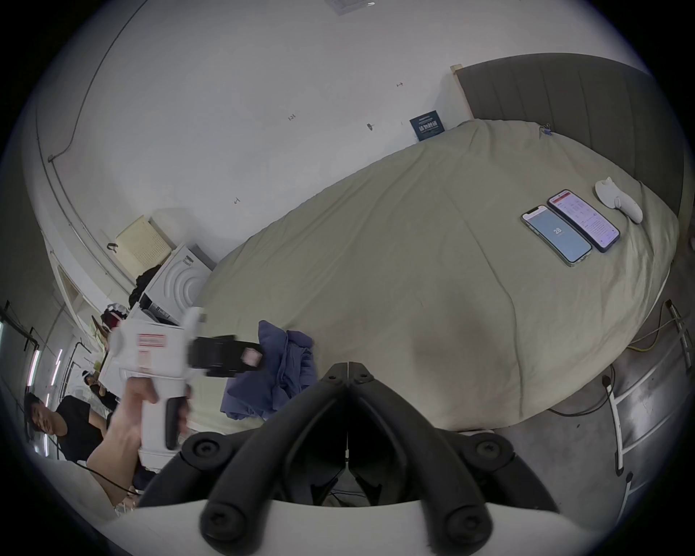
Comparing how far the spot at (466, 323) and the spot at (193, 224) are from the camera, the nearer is the spot at (466, 323).
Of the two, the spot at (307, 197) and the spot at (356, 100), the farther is the spot at (307, 197).
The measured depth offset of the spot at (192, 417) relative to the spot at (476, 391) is two hundred forty-eight millimetres.
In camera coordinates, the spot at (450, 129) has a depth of eight hundred fifty-two millimetres.
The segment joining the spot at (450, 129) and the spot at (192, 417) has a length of one thousand seven hundred twenty-one millimetres.
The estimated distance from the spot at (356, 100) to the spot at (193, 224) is one thousand four hundred ninety-eight millimetres.
